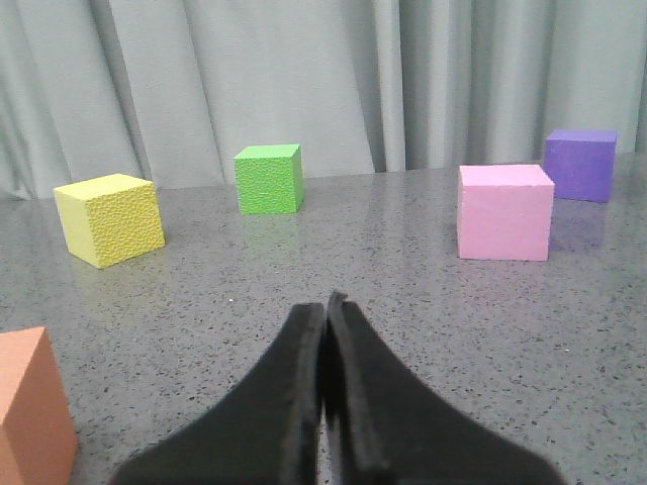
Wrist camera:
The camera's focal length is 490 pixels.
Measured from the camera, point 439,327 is 29.6cm away.
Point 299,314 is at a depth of 11.1cm.
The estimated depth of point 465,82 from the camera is 65.9cm.
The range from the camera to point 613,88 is 64.6cm.
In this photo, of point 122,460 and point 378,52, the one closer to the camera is point 122,460.
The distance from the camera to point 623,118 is 65.4cm.
